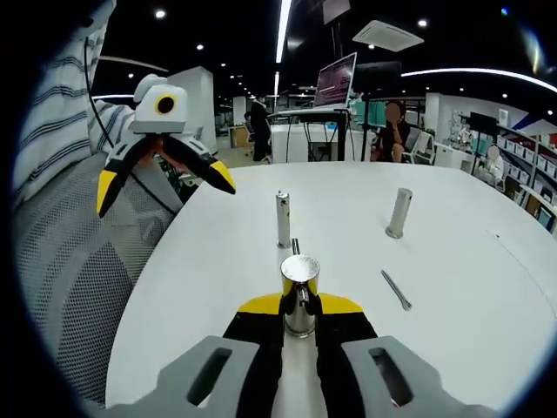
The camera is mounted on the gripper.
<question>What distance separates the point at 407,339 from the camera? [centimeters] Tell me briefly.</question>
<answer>The depth of the point at 407,339 is 9.9 centimeters.</answer>
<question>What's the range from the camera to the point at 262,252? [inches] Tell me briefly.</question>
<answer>In this image, the depth of the point at 262,252 is roughly 8.1 inches.</answer>
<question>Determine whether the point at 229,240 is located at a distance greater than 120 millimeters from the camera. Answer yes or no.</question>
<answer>yes</answer>
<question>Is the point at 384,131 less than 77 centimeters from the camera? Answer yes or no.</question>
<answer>no</answer>
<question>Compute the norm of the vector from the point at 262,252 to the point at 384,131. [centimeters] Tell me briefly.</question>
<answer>The distance of the point at 262,252 from the point at 384,131 is about 218.2 centimeters.</answer>
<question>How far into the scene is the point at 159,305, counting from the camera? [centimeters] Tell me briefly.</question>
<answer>The depth of the point at 159,305 is 12.9 centimeters.</answer>
